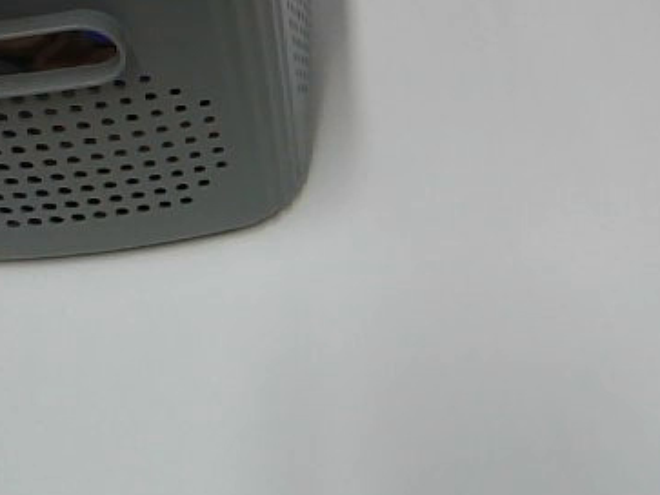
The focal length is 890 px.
(1) What is the lateral distance, with direction, from the gripper tips to the grey perforated basket at x=68, y=141? Use a full sentence.
Solution: The arm's lateral step to align the jaws with the grey perforated basket at x=68, y=141 is 4.3 in to the left.
(2) Would a 30 in advance of the TCP along its approach vector fall short of the grey perforated basket at x=68, y=141? Answer yes or no.
Solution: no
